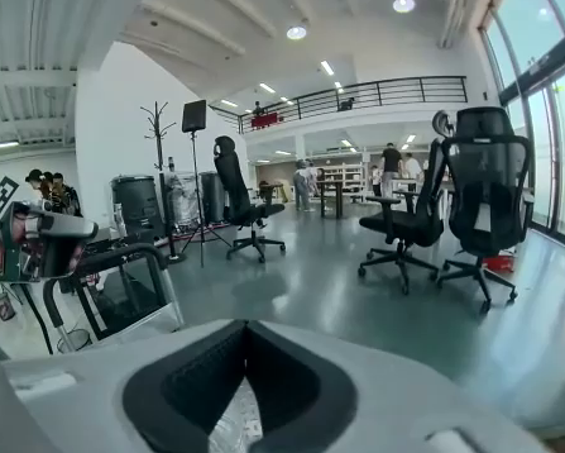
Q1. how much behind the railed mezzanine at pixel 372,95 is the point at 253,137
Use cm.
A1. ~177 centimetres

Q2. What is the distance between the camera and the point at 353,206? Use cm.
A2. ~485 centimetres

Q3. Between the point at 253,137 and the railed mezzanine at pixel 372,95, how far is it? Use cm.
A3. ~407 centimetres

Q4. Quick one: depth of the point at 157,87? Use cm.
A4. ~236 centimetres

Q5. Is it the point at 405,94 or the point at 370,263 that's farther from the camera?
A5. the point at 405,94

